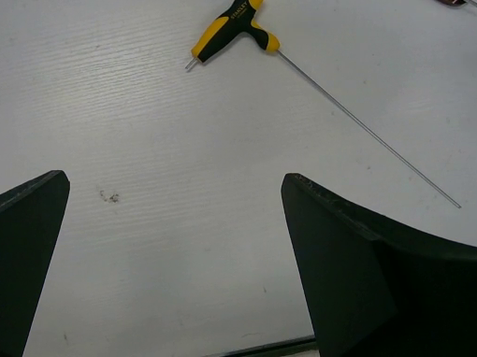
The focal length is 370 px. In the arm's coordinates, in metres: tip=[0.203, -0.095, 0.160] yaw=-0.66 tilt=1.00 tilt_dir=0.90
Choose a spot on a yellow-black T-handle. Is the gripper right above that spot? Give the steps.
Yellow-black T-handle: pixel (236, 25)
Going straight down, the gripper lands at: (180, 181)
Offset right in the image: about 0.046 m
Offset up in the image: about 0.127 m
Image right, in the arm's axes = (cos(yaw), sin(yaw)) = (cos(-0.66), sin(-0.66)) = (0.790, -0.613)
Image up, in the arm's axes = (-sin(yaw), cos(yaw)) = (0.613, 0.790)
Move = offset right * image right + offset up * image up = 0.046 * (0.790, -0.613) + 0.127 * (0.613, 0.790) = (0.114, 0.072) m
Target = tip + move = (0.203, -0.095) + (0.114, 0.072) = (0.317, -0.023) m
Length of the move = sqrt(0.114^2 + 0.072^2) = 0.135 m
Lined up (within 0.02 m)? 0.135 >= 0.02, so no
